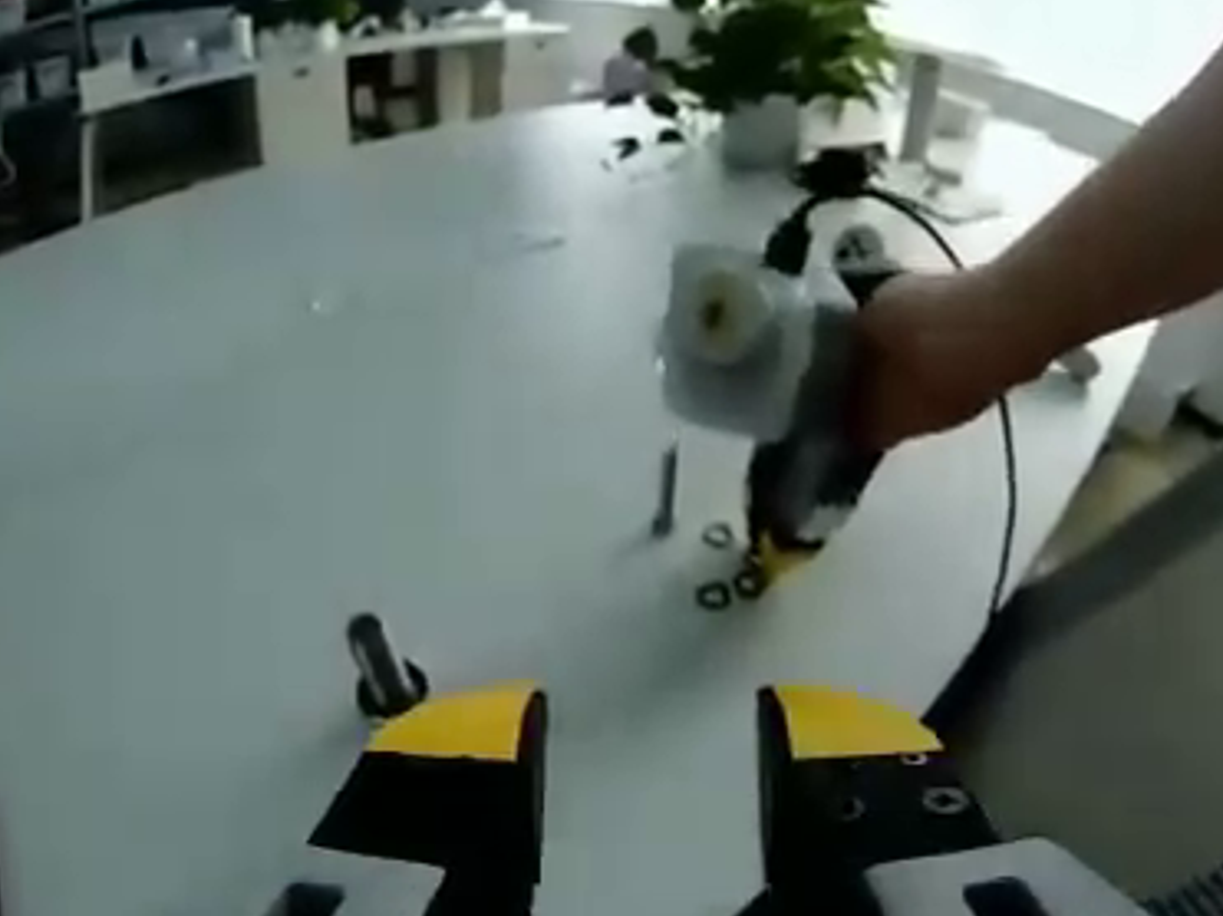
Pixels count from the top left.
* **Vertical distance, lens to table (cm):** 29.7
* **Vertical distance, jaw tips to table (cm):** 18.6
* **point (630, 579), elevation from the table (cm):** 0.0
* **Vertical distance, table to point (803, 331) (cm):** 17.8
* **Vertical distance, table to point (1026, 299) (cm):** 20.7
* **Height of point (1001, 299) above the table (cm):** 20.4
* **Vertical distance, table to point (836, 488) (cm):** 10.0
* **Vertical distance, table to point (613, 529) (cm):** 0.0
